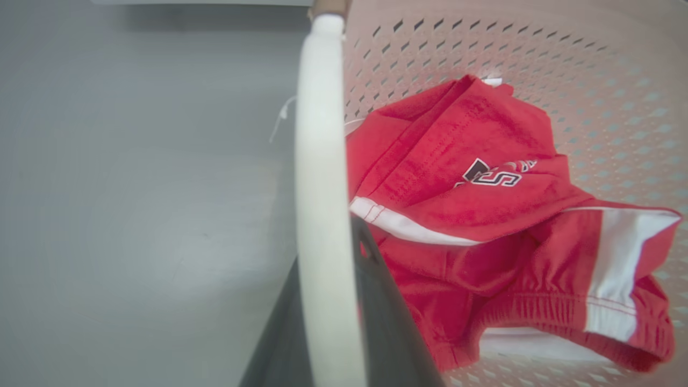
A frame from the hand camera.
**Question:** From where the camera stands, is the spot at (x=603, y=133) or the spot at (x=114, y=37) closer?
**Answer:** the spot at (x=114, y=37)

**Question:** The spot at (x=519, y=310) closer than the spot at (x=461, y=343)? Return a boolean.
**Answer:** true

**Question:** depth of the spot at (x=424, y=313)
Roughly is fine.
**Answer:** 0.18 m

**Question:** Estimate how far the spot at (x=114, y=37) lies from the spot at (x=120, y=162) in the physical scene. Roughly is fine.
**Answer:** 0.10 m

